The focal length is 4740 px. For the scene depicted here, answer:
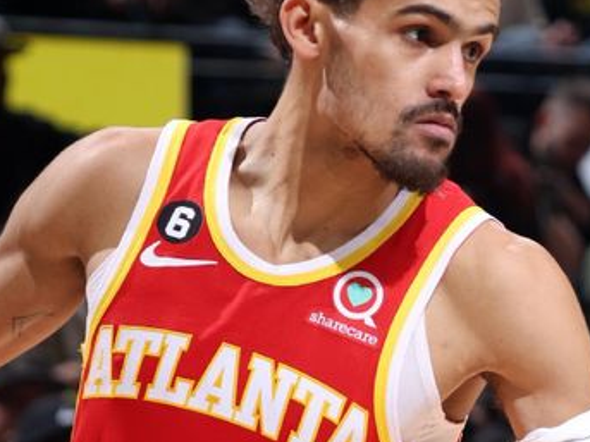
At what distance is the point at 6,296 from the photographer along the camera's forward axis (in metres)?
7.58

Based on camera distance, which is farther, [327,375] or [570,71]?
[570,71]

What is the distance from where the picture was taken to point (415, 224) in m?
7.19

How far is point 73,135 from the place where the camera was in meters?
18.0

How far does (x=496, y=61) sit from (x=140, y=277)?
13804mm

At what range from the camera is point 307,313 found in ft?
23.1

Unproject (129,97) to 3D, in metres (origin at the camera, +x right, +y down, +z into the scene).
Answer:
(-0.65, -0.49, 18.76)

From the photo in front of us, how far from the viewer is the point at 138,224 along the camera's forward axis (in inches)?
289

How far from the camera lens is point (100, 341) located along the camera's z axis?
7.23 metres

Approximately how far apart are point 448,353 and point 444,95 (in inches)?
15.0

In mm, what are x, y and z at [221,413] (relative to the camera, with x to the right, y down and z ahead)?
(-109, 283, 6970)

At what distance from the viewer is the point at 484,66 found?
2112 centimetres

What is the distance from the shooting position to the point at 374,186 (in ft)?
23.9

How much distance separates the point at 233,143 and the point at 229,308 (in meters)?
0.51

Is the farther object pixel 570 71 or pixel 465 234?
pixel 570 71

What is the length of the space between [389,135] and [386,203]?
0.93 feet

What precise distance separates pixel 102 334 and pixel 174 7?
1299 cm

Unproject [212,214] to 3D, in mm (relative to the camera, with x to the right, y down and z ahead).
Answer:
(-127, -11, 7285)

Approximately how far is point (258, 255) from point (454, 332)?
0.39 metres

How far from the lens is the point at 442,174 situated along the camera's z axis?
6.99 m
